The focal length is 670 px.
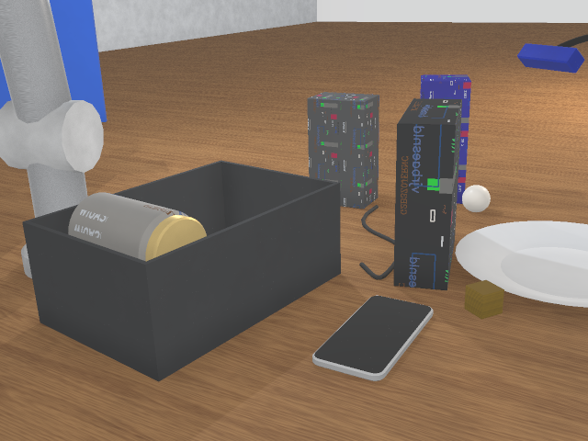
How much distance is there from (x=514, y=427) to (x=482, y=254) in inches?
13.62

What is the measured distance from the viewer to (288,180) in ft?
2.81

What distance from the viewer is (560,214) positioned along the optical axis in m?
1.04

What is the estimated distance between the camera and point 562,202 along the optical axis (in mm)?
1089

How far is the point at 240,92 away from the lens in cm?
225.8

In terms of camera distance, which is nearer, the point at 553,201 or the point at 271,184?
the point at 271,184

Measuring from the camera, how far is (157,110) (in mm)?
1981

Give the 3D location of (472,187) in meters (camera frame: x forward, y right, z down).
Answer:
(1.042, 0.276, -0.050)

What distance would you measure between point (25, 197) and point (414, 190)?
2.487ft

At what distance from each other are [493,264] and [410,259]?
0.13 m

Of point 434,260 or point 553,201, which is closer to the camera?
point 434,260

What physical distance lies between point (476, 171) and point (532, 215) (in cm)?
25.5

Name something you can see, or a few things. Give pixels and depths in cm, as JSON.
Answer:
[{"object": "ball", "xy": [476, 198], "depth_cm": 103.2}, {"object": "block", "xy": [484, 299], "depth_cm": 72.3}, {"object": "phone", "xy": [373, 338], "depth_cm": 68.3}]

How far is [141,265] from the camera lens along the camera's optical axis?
0.60 m

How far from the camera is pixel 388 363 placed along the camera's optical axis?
63.8 cm

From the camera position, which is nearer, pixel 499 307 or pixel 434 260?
pixel 499 307

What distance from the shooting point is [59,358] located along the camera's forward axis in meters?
0.68

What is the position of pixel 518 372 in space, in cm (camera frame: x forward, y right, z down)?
(63.2, 21.0, 14.2)
